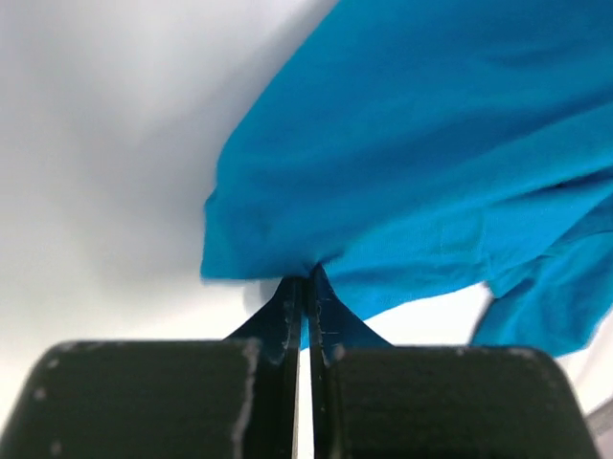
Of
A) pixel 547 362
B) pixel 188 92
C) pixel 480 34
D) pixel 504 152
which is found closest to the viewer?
pixel 547 362

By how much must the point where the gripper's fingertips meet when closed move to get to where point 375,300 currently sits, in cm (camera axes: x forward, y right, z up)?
(3.0, 3.4, -1.7)

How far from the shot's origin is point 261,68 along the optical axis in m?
0.121

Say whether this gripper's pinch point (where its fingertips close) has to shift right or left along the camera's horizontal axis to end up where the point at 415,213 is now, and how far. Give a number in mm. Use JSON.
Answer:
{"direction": "right", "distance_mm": 46}

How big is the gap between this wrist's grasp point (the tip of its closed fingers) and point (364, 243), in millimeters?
28

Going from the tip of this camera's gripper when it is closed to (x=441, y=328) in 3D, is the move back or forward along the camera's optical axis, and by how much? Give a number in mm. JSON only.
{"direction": "forward", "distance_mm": 93}

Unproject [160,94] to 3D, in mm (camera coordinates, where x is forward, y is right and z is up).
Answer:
(110, -43, 40)

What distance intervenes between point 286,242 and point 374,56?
0.072 m

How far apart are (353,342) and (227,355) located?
4.9 centimetres

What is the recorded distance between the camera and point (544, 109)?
0.159m

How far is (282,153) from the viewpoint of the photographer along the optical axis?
0.127 meters

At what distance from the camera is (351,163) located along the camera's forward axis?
0.138 meters

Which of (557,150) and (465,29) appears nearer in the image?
(465,29)

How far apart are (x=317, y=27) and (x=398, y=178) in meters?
0.062

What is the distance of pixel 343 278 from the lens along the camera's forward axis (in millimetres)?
164

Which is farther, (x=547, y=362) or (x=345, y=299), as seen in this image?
(x=345, y=299)

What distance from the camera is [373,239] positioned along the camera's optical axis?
6.07 inches

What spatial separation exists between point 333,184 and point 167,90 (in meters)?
0.063

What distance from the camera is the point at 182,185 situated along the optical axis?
12.4 cm

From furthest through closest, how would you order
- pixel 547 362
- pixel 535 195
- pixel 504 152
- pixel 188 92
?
pixel 535 195
pixel 504 152
pixel 188 92
pixel 547 362

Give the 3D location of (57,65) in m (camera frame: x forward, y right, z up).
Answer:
(0.095, -0.064, 0.042)

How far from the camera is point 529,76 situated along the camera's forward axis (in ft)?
0.491

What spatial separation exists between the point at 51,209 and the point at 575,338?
31.4 cm

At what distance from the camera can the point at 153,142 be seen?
0.374ft

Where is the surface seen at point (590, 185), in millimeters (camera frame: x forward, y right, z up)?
(194, 148, 23)

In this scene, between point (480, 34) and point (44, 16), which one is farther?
point (480, 34)
